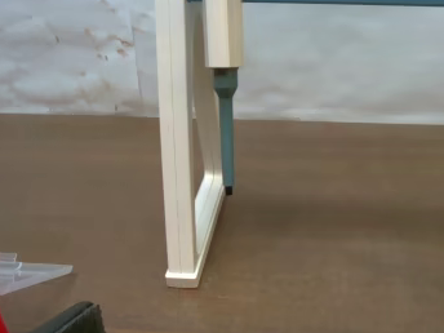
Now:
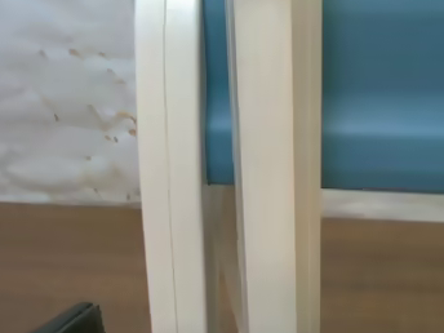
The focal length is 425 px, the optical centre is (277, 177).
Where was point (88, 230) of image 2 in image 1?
[85, 129]
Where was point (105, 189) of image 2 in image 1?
[96, 100]
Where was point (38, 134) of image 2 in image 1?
[41, 54]
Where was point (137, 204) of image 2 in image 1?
[123, 113]
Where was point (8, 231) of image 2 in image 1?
[18, 130]
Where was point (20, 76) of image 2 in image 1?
[27, 4]
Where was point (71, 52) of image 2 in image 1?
out of view
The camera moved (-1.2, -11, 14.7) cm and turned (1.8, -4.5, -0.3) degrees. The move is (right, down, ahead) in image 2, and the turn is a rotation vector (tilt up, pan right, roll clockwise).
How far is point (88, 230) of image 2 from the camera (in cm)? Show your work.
Match in image 1: (85, 129)
Lens distortion: small
Without the rotation = (85, 129) rotated by (-1.8, 4.5, 0.3) degrees = (125, 143)
Parallax in y = 143 - 230 = -87 px
Pixels from centre = 143 - 177 = -34 px
Depth = (focal length × move down - pixels from centre × move ahead) / parallax = (425 × (-11) - (-34) × 14.7) / (-87) = (-4675 - (-499.8)) / (-87) = -4175.2 / (-87) = 48.0 cm
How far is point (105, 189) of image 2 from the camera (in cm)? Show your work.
Match in image 1: (96, 100)
Lens distortion: small
Without the rotation = (96, 100) rotated by (-1.8, 4.5, 0.3) degrees = (135, 115)
Parallax in y = 115 - 189 = -74 px
Pixels from centre = 115 - 177 = -62 px
Depth = (focal length × move down - pixels from centre × move ahead) / parallax = (425 × (-11) - (-62) × 14.7) / (-74) = (-4675 - (-911.4)) / (-74) = -3763.6 / (-74) = 50.9 cm
